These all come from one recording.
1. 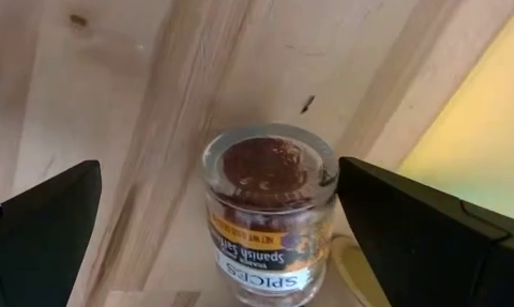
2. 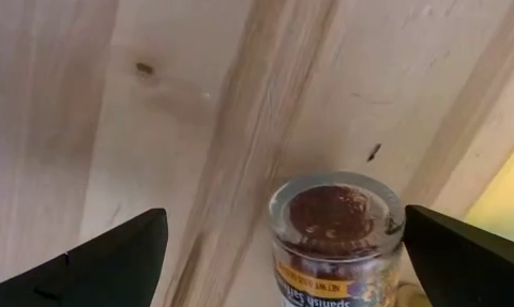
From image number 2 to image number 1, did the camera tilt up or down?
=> Down
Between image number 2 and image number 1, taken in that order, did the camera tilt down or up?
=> Down
